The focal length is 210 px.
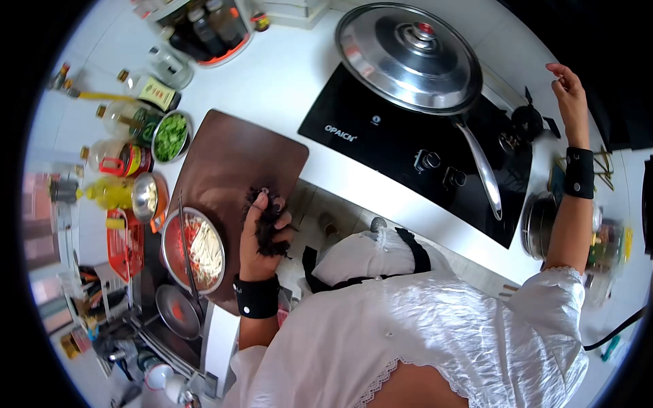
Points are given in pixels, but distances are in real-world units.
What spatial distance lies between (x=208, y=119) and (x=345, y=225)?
0.954 m

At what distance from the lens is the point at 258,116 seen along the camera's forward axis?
1.540 feet

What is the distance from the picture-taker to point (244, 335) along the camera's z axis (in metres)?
0.258

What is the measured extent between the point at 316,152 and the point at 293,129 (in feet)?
0.277

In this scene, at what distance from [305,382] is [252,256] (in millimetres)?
171

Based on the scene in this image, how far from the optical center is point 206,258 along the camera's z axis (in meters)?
0.398

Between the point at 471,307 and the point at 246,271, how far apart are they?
282mm

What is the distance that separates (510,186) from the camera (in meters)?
0.913

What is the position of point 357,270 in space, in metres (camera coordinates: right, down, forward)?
(0.023, 0.093, 0.303)

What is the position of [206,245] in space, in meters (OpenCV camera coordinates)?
(-0.317, 0.087, 0.411)

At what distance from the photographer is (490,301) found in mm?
183

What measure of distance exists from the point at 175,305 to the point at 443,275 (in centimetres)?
102.9

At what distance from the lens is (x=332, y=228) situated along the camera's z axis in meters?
1.235

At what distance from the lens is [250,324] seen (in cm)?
25.5

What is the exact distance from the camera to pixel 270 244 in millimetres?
259

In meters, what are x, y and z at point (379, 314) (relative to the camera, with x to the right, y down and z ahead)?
(0.037, 0.105, 0.185)

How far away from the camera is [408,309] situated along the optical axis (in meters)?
0.184
